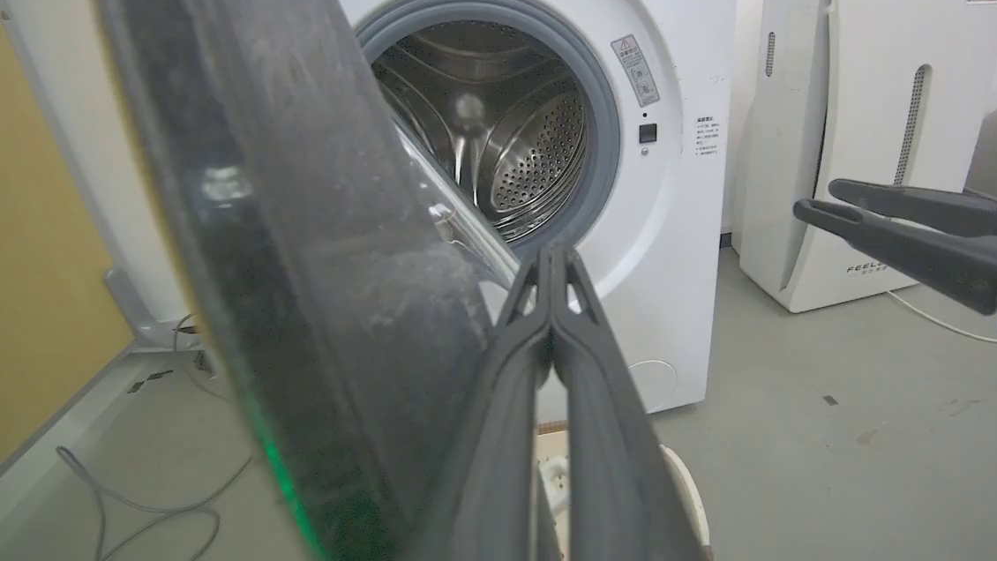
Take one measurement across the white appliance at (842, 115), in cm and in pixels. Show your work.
Real size ≈ 41.7 cm
Endpoints: (749, 103), (977, 133)
Apparent size = √((977 − 749)² + (133 − 103)²) = 230 px
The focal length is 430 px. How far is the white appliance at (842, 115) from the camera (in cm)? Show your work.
Distance = focal length × real size ÷ apparent size = 430 × 41.7 ÷ 230 = 78.0 cm
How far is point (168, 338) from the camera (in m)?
0.954
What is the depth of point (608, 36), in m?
0.462
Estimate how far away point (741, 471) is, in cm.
61.6
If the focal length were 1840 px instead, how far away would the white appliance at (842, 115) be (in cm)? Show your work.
Distance = focal length × real size ÷ apparent size = 1840 × 41.7 ÷ 230 = 333.6 cm
